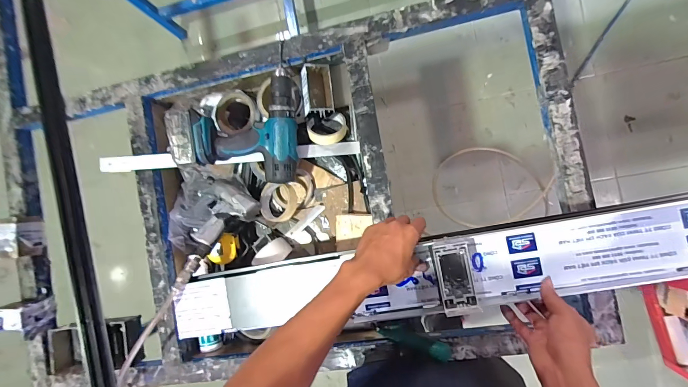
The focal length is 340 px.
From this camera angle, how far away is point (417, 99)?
1.40 metres

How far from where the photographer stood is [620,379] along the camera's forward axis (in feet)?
4.24

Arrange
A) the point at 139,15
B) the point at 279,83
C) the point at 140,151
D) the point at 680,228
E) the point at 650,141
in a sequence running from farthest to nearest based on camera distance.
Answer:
1. the point at 139,15
2. the point at 650,141
3. the point at 140,151
4. the point at 279,83
5. the point at 680,228

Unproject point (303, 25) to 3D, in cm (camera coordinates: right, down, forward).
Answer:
(-18.4, -75.6, 150.8)

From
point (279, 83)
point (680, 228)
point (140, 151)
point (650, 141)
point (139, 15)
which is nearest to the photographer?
point (680, 228)

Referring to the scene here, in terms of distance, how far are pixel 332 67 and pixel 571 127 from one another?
46.9 centimetres

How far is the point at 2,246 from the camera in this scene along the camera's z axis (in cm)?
75.6

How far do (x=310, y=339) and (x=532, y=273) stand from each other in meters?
0.37

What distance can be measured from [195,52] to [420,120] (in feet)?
3.85

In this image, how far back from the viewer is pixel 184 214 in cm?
74.5

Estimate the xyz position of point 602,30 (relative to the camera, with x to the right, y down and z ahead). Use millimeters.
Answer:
(971, -614, 1262)

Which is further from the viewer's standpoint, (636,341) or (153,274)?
(636,341)

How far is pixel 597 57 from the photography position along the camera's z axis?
1.26 metres

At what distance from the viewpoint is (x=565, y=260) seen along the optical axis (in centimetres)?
52.6

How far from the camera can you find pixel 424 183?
1.39 metres

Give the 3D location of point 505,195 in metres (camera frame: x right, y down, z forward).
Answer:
(0.634, 0.006, 1.321)

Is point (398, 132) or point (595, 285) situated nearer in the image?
point (595, 285)

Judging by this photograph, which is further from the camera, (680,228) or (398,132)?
(398,132)

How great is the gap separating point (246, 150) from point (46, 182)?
0.55m

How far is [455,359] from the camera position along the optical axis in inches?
23.67

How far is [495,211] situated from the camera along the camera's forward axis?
132.5 cm

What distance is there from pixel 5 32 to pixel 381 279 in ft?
3.74

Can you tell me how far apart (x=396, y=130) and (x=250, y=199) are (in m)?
0.85
